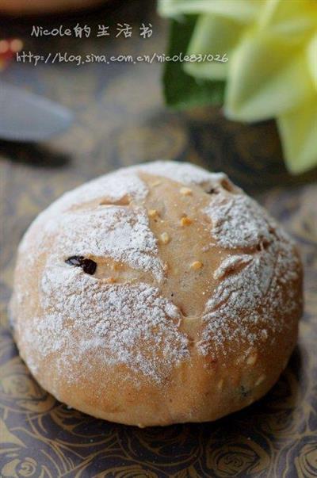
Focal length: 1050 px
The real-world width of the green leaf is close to 1.4 inches.
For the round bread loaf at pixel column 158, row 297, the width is 4.9 inches.
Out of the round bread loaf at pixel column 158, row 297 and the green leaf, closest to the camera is the round bread loaf.
